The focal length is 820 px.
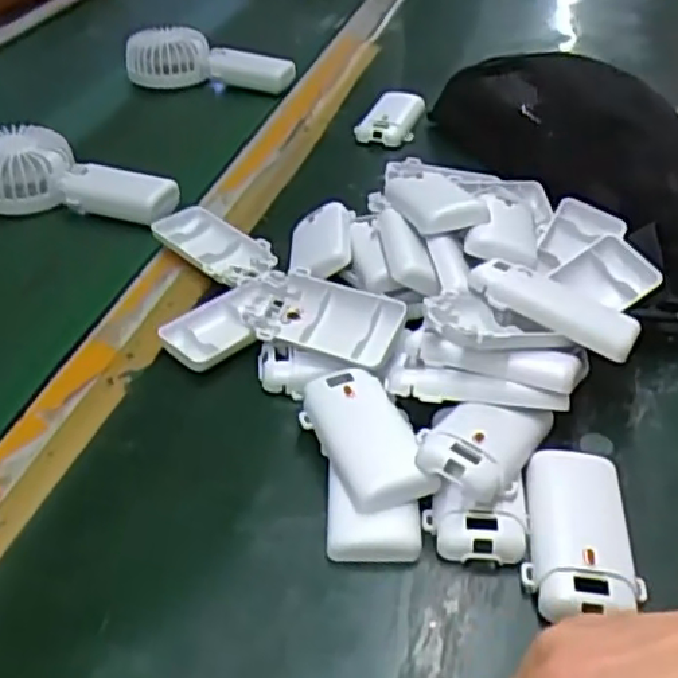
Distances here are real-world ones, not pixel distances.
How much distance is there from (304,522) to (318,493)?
0.74 inches

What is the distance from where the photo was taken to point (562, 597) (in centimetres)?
34.5

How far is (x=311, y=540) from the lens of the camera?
1.271ft

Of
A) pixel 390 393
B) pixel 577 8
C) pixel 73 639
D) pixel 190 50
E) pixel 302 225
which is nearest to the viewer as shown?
pixel 73 639

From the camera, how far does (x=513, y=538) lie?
1.223 feet

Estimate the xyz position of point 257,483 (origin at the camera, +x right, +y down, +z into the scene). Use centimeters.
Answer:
(-4.1, 7.3, 41.5)

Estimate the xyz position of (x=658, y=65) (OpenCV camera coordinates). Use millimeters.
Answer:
(350, -300, 896)

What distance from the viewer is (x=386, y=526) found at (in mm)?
380

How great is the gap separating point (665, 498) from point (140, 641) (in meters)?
0.25

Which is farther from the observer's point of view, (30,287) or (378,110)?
(378,110)

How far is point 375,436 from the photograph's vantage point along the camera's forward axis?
405 millimetres

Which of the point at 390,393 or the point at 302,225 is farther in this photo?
the point at 302,225

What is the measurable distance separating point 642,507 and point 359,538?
5.46 inches

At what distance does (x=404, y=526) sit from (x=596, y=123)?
38.2 cm

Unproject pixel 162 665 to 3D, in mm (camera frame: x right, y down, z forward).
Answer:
(-73, 134, 337)

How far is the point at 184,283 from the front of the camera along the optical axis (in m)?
0.56

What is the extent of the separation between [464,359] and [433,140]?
36.9cm

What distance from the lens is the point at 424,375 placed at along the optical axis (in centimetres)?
42.5

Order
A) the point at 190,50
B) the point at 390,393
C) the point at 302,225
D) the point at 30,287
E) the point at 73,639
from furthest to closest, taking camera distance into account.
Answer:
the point at 190,50 > the point at 30,287 > the point at 302,225 > the point at 390,393 > the point at 73,639

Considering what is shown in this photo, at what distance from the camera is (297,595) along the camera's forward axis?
1.190 feet

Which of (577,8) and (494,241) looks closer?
(494,241)

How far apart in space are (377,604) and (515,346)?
15.1cm

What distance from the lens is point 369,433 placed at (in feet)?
1.34
